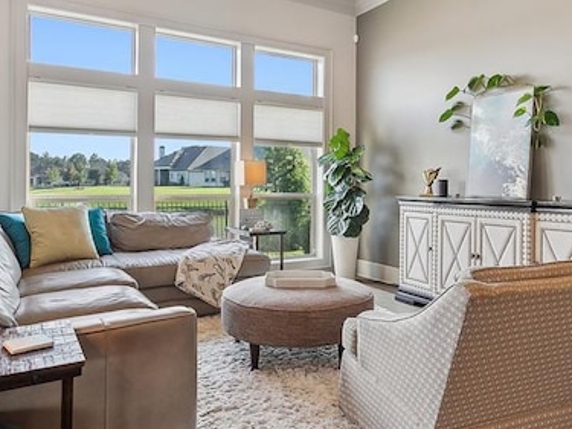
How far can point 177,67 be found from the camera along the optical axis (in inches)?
203

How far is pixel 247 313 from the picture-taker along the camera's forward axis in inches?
110

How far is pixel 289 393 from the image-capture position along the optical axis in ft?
8.46

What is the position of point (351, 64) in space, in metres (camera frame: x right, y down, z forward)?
(0.87, -1.95, 6.00)

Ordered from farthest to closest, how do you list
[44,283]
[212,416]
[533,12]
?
[533,12] > [44,283] > [212,416]

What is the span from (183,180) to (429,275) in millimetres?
2778

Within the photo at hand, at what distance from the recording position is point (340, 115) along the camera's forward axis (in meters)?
6.00

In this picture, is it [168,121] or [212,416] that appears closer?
[212,416]

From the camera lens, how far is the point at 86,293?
9.50ft

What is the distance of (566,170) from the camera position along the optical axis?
3641 millimetres

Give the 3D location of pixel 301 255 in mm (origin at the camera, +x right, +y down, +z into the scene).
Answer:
(212, 508, 6022)

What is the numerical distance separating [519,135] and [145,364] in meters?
3.51

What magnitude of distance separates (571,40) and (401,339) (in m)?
3.17

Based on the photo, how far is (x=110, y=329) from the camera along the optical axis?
1766mm

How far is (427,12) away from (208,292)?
365cm

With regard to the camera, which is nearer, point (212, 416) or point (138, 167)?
point (212, 416)

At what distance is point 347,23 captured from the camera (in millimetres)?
5910

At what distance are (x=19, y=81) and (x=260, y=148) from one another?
250cm

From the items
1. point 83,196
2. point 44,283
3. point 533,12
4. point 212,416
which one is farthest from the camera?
point 83,196

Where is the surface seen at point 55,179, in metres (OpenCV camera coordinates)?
(-2.20, -0.35, 4.72)

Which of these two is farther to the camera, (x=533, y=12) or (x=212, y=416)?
(x=533, y=12)

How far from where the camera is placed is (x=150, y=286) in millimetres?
3873

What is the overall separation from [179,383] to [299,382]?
1.01m
